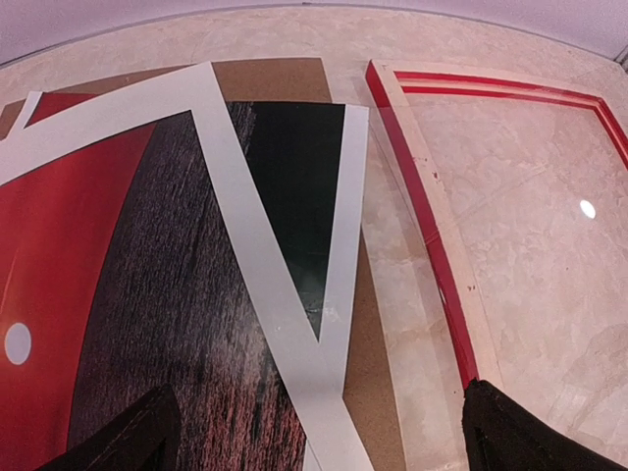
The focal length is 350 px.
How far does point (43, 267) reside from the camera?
0.175 meters

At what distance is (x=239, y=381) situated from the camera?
16.9 centimetres

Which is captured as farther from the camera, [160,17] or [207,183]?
[160,17]

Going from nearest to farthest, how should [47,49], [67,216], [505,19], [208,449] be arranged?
[208,449], [67,216], [47,49], [505,19]

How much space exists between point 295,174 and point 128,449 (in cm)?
18.2

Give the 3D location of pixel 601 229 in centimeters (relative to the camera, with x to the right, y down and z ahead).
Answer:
(26.5, -0.7, 24.5)

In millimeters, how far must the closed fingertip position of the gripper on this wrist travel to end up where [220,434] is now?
95

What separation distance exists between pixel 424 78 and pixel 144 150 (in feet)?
0.750

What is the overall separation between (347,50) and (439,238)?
19.4 cm

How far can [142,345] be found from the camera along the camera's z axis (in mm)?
169

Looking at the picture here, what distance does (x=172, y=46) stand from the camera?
26.4 centimetres

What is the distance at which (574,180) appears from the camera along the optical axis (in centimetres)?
26.2

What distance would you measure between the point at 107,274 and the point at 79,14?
0.297 meters

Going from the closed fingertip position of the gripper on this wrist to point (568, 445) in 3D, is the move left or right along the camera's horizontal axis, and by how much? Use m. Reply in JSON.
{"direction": "right", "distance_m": 0.053}

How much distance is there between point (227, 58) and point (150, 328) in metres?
0.222

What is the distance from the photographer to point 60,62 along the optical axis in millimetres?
250

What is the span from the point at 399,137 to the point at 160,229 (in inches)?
6.61

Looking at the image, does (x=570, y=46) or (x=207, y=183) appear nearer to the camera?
(x=207, y=183)

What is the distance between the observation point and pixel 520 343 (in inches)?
7.72

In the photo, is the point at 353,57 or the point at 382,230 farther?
the point at 353,57

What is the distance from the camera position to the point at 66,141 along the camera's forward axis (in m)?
0.211

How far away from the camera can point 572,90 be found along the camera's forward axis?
0.980 feet

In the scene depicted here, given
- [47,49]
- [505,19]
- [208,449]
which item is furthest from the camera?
[505,19]

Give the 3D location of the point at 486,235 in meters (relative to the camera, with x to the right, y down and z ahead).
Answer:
(0.121, 0.000, 0.224)

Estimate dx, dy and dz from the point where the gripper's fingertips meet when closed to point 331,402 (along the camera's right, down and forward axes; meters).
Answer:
(0.007, 0.037, 0.075)

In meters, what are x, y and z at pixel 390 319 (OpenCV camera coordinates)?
(0.044, 0.048, 0.194)

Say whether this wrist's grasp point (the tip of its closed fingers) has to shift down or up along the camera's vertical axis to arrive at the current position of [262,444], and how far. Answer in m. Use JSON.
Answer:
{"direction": "down", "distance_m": 0.058}
